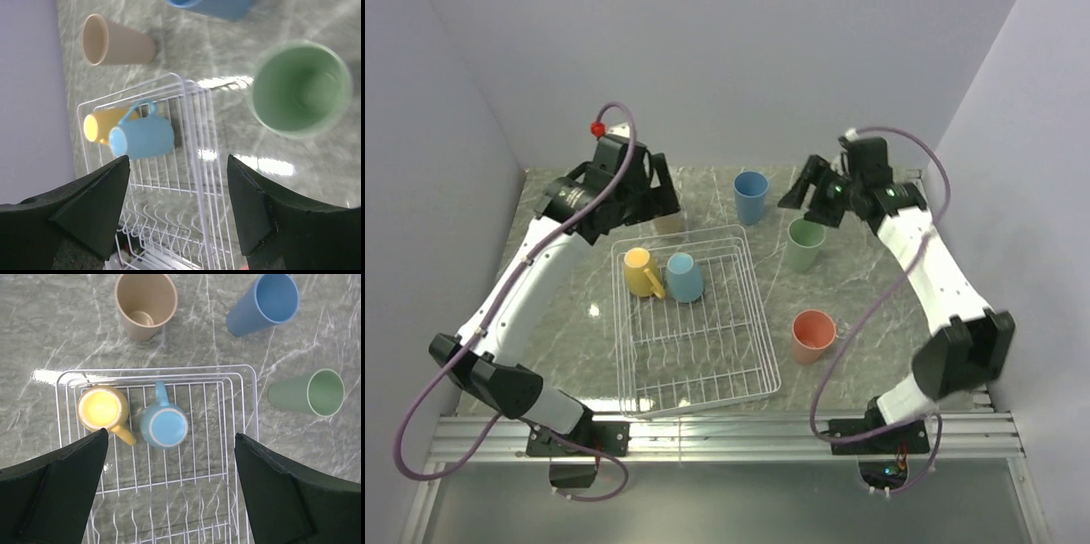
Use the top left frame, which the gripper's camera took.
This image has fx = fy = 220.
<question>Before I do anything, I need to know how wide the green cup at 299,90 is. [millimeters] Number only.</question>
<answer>86</answer>
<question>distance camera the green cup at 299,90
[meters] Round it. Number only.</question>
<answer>0.31</answer>
